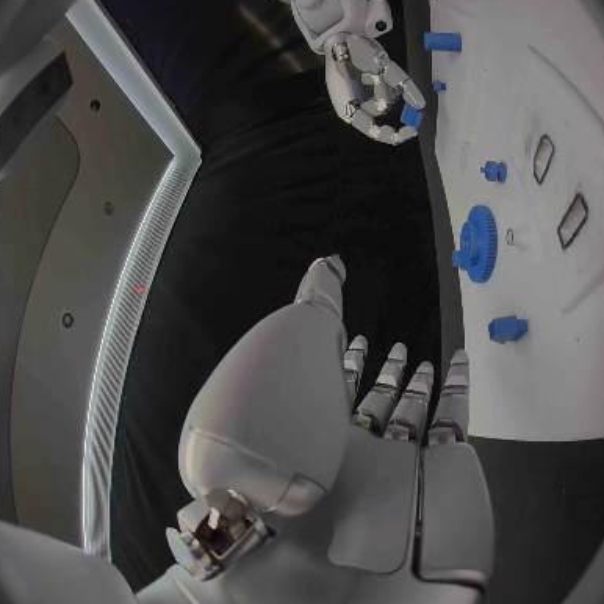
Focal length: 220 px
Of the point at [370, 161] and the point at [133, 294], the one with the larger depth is the point at [133, 294].
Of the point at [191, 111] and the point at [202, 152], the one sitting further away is the point at [202, 152].
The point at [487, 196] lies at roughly 13 cm from the camera.
